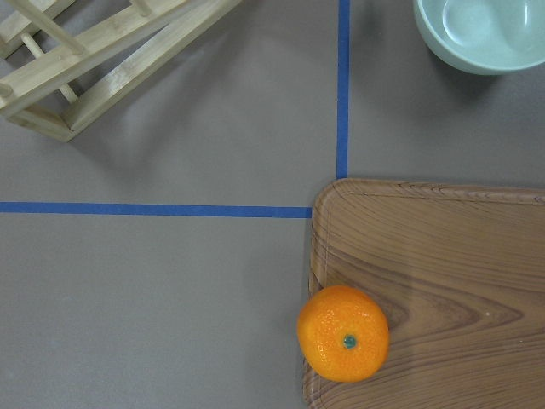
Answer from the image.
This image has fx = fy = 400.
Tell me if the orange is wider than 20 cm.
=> No
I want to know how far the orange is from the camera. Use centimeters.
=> 28.7 cm
